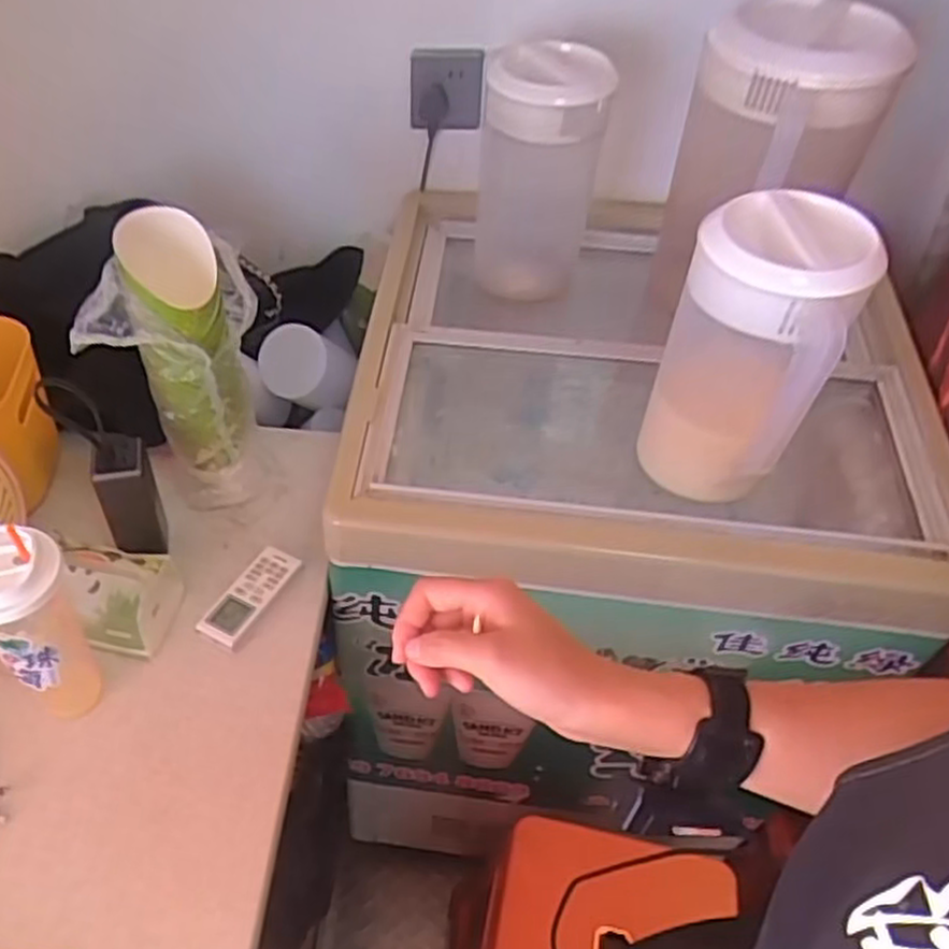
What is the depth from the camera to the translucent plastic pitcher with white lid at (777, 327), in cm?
67.2
